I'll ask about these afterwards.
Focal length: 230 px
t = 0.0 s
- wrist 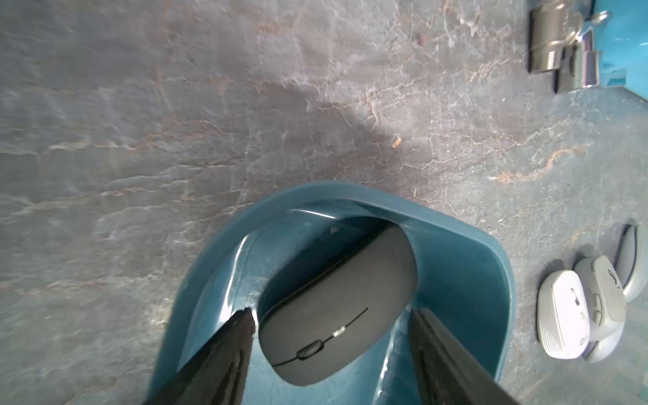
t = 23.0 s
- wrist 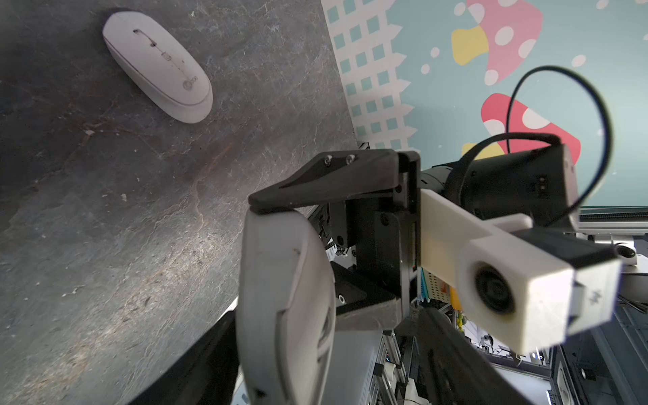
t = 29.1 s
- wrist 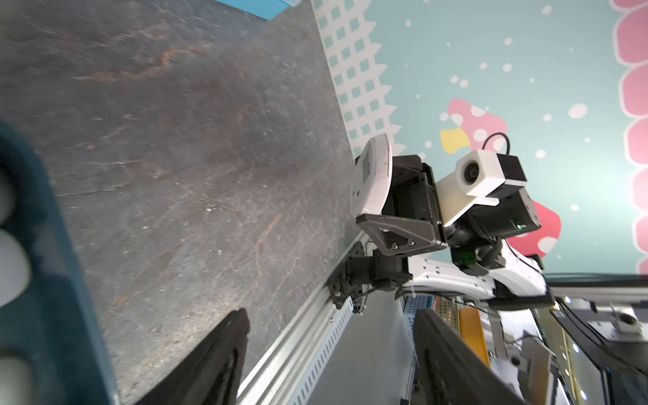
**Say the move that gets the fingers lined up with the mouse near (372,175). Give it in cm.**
4.1 cm right / 1.0 cm up.

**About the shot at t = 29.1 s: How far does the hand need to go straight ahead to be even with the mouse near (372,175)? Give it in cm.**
About 13.1 cm.

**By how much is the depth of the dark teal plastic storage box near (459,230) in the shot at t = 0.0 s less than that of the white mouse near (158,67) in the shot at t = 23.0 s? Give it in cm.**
10.9 cm.

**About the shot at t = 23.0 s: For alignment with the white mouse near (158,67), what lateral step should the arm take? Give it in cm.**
15.7 cm left.

